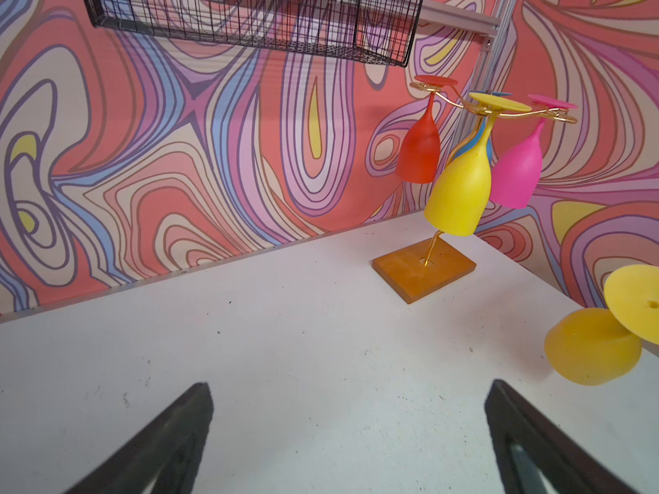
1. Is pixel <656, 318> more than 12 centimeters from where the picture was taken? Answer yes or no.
yes
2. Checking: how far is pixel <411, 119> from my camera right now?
about 69.3 centimeters
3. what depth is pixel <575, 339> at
about 31.8 centimeters
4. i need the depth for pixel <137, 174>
about 47.5 centimeters
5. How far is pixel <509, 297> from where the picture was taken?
about 56.8 centimeters
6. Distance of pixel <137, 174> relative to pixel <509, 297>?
about 73.8 centimeters
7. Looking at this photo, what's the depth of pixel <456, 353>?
about 45.7 centimeters
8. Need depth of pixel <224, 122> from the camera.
about 50.0 centimeters
